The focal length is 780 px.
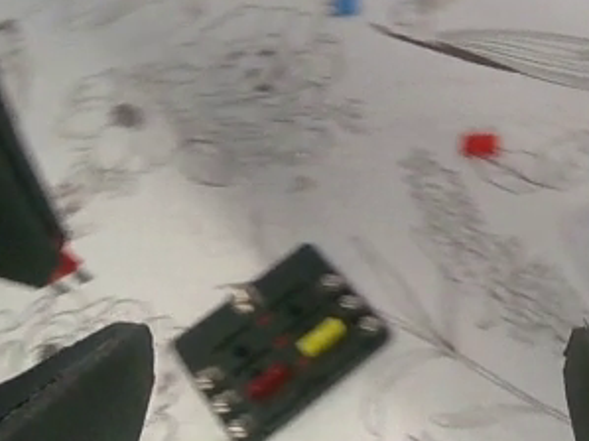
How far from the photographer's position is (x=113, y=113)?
1.585 feet

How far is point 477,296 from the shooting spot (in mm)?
354

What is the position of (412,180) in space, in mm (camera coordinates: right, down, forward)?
(62, -21, 399)

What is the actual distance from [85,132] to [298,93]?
0.433ft

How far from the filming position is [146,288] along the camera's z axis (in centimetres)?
40.6

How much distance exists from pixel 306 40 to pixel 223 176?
0.345ft

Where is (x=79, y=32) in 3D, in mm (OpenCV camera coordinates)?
(-142, -125, 535)

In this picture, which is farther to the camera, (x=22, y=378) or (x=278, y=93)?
(x=278, y=93)

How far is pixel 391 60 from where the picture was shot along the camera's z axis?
0.449 m

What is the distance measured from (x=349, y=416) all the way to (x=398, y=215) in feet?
0.349

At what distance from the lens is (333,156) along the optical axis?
421 mm

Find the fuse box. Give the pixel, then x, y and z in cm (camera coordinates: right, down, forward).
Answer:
[280, 343], at (-0.6, 5.6, 35.1)

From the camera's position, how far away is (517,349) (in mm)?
334

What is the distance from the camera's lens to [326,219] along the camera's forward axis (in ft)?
1.312

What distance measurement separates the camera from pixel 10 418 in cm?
9.7

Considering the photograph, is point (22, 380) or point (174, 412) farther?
point (174, 412)

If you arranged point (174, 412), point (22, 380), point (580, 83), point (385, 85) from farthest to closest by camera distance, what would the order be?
point (385, 85) > point (580, 83) > point (174, 412) > point (22, 380)

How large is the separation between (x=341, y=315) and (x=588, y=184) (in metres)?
0.138
